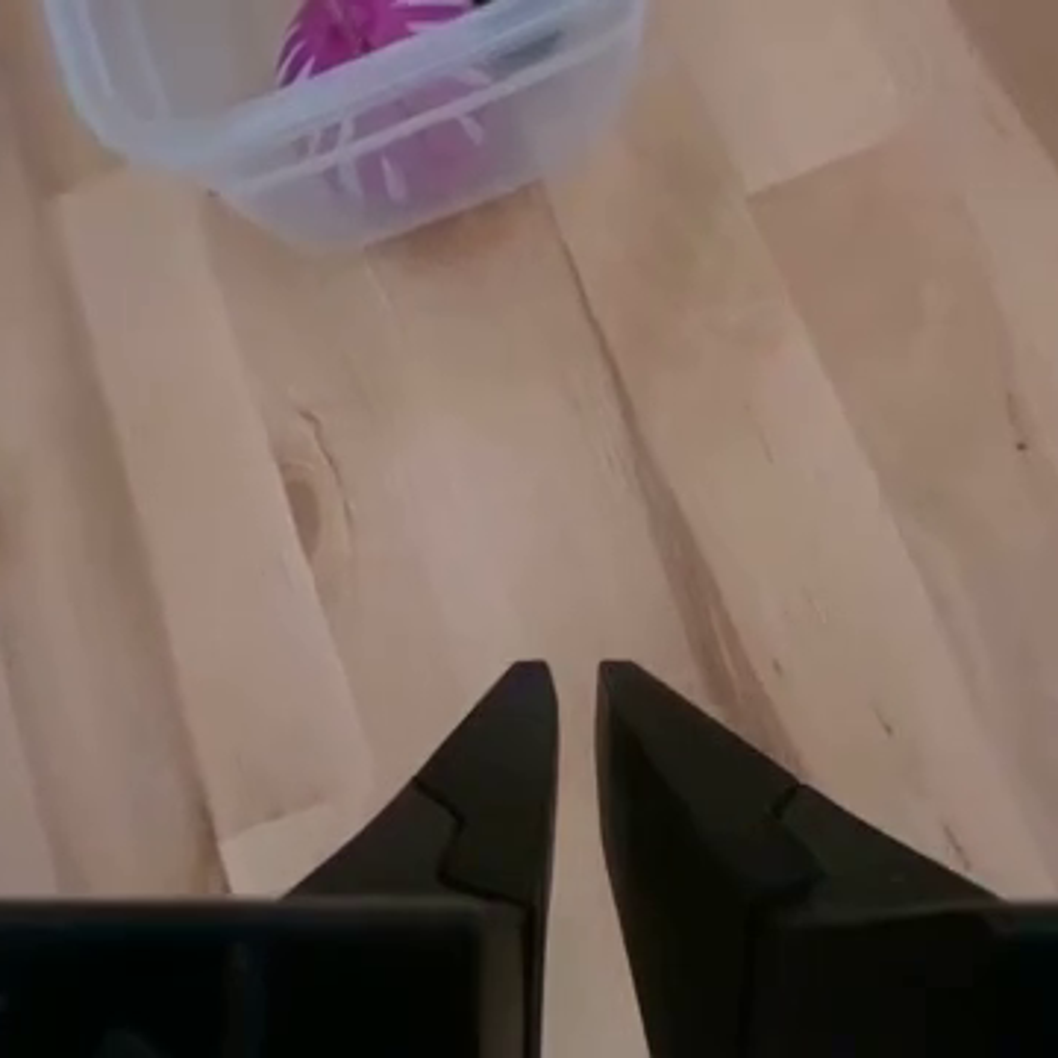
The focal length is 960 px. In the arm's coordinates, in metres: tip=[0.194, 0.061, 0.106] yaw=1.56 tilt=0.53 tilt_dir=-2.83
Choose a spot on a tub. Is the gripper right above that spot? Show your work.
Tub: at (342, 104)
Spot straight below the gripper: (641, 686)
Offset right in the picture ~ -0.048 m
Offset up in the picture ~ 0.106 m
Picture right, in the arm's axes = (cos(yaw), sin(yaw)) = (cos(1.56), sin(1.56)) = (0.011, 1.000)
Picture up, in the arm's axes = (-sin(yaw), cos(yaw)) = (-1.000, 0.011)
Move = offset right * picture right + offset up * picture up = -0.048 * (0.011, 1.000) + 0.106 * (-1.000, 0.011) = (-0.107, -0.047) m
Target = tip + move = (0.194, 0.061) + (-0.107, -0.047) = (0.087, 0.014) m
Length of the move = sqrt((-0.107)**2 + (-0.047)**2) = 0.117 m
Lined up (within 0.02 m)? 0.117 >= 0.02, so no
